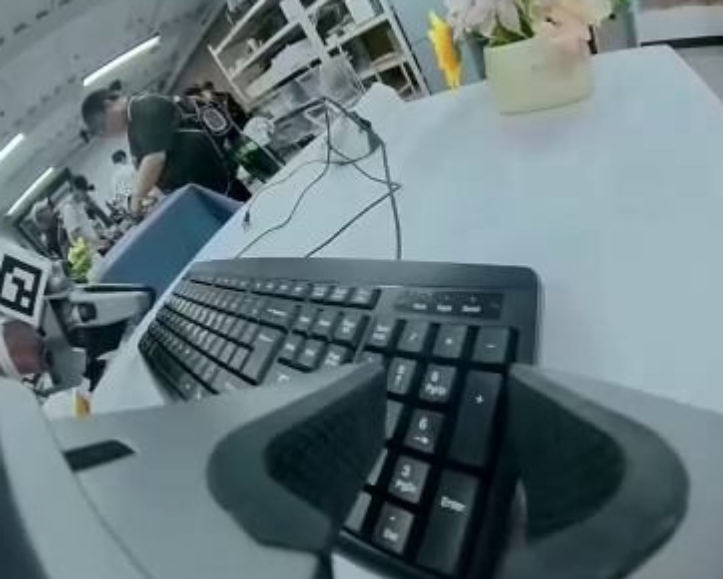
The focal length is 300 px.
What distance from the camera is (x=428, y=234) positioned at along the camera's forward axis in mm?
220

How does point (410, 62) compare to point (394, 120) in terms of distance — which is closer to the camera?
point (394, 120)

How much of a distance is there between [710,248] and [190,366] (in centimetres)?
35.9

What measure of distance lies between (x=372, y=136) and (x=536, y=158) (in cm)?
24.4

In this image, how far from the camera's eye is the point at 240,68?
139.59 inches

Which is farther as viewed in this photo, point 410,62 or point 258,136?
point 258,136

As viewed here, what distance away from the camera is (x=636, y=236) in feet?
0.385

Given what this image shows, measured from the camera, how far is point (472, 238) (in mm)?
192

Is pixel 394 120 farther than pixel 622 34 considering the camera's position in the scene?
No

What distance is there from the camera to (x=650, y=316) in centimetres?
9.7

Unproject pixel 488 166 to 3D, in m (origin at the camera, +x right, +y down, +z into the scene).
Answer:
(0.108, -0.106, 0.230)

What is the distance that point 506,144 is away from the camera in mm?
236

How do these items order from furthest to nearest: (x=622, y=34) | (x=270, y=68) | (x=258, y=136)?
(x=270, y=68) → (x=258, y=136) → (x=622, y=34)

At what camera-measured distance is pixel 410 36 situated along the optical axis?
2034mm

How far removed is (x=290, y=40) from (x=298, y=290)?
4206mm

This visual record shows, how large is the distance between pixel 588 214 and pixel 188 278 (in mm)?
446

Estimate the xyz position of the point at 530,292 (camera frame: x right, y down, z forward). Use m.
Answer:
(0.076, 0.004, 0.124)

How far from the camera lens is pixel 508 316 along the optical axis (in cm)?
12.4

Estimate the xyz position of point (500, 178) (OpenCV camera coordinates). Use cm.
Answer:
(11.0, -8.8, 21.2)

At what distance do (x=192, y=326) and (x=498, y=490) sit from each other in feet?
0.961

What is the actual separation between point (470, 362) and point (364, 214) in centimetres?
20.4

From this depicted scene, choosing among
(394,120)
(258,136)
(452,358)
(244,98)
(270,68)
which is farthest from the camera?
(244,98)

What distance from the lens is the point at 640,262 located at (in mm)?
110
